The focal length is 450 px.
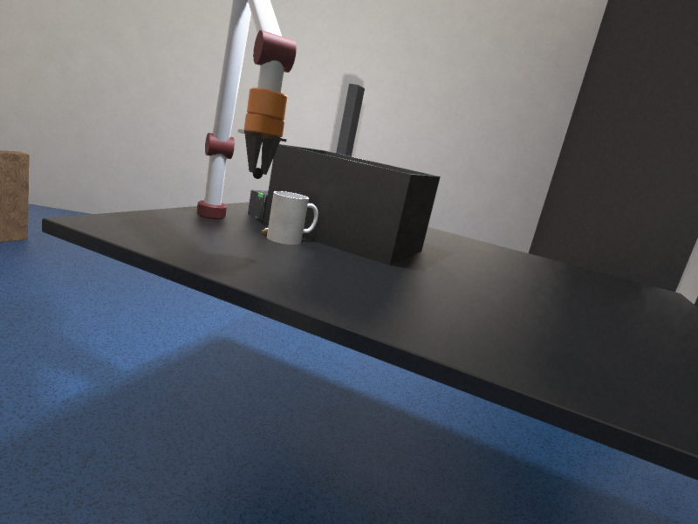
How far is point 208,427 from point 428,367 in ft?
3.559

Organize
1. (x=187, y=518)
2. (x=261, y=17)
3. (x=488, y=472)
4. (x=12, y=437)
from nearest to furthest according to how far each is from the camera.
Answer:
1. (x=261, y=17)
2. (x=187, y=518)
3. (x=12, y=437)
4. (x=488, y=472)

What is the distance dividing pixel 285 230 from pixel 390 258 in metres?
0.259

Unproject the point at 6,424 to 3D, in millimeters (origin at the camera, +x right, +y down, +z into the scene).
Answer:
(-994, 470, 1309)

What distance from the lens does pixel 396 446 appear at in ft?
5.145

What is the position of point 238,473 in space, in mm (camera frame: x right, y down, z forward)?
(-319, 612, 1304)

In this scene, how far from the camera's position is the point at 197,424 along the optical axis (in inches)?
57.89

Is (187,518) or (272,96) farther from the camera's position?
(187,518)

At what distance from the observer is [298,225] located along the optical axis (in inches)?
42.69

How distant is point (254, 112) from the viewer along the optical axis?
2.668 ft

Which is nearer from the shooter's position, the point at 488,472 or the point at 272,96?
the point at 272,96

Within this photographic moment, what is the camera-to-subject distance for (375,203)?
1.078 meters

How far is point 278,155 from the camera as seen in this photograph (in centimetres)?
117.7

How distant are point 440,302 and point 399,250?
0.262 metres

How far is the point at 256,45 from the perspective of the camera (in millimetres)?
813

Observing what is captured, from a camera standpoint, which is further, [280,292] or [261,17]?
[261,17]

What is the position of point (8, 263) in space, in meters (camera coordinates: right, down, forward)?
(-1.806, 0.007, 2.390)

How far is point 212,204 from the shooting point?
118.1 cm

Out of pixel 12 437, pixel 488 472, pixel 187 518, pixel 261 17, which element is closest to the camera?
pixel 261 17

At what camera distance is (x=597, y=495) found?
1.533 m

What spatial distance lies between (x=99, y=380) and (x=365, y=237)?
45.08 inches

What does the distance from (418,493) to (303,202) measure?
954 millimetres

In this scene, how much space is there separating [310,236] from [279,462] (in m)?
0.721
